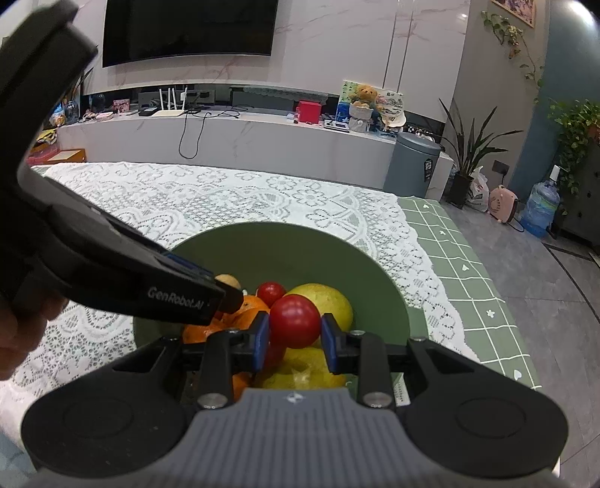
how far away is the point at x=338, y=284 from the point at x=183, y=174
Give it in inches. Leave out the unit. 16.6
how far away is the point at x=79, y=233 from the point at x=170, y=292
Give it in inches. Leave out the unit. 1.6
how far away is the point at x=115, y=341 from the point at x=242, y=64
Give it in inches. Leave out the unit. 68.0
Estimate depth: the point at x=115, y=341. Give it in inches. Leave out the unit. 8.6
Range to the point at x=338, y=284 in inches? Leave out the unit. 10.1
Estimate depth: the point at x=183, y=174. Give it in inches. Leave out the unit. 20.6
